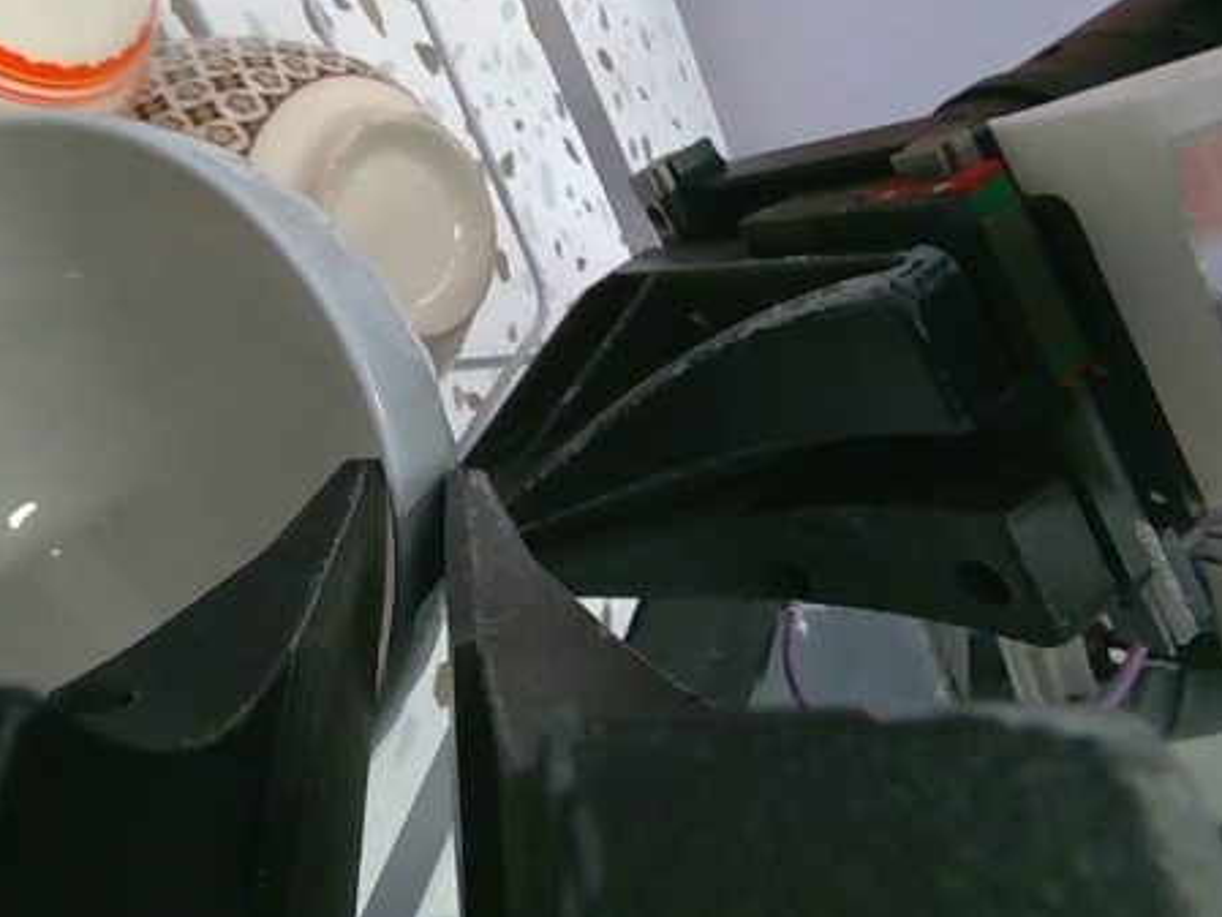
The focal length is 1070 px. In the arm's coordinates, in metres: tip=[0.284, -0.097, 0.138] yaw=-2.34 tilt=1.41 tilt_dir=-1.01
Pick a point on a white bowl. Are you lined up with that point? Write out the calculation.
White bowl: at (74, 409)
Going straight down, the gripper lands at: (196, 526)
Gap right in the picture ≈ -0.015 m
Gap up in the picture ≈ 0.019 m
Picture right, in the arm's axes = (cos(yaw), sin(yaw)) = (cos(-2.34), sin(-2.34)) = (-0.696, -0.718)
Picture up, in the arm's axes = (-sin(yaw), cos(yaw)) = (0.718, -0.696)
Move = gap right · picture right + gap up · picture up = -0.015 · (-0.696, -0.718) + 0.019 · (0.718, -0.696) = (0.024, -0.002) m
New position = tip + move = (0.284, -0.097) + (0.024, -0.002) = (0.308, -0.099) m
Distance to move = √(0.024² + (-0.002)²) = 0.024 m
Lined up (within 0.02 m)? 0.024 ≥ 0.02, so no
